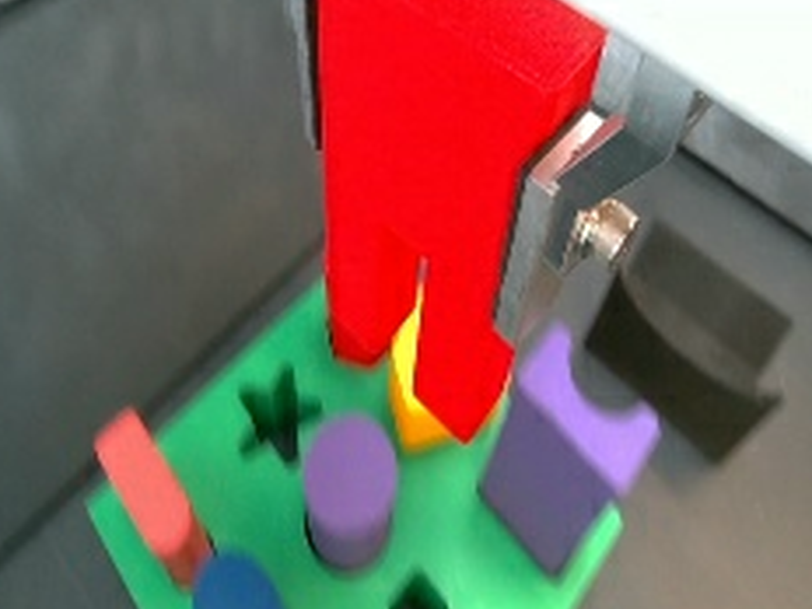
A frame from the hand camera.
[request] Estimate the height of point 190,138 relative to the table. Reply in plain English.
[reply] Its height is 9 cm.
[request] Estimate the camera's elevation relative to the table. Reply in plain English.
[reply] It's 37 cm up.
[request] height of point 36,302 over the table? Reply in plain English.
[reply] It's 7 cm up.
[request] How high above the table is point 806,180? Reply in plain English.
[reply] It's 3 cm up.
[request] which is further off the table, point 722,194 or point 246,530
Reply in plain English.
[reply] It's point 246,530.
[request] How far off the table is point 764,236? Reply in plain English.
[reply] Its height is 0 cm.
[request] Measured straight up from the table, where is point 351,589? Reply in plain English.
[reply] It's 5 cm up.
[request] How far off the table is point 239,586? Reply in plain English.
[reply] Its height is 10 cm.
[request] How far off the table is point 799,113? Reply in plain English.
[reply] Its height is 33 cm.
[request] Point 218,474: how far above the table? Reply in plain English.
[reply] Its height is 5 cm.
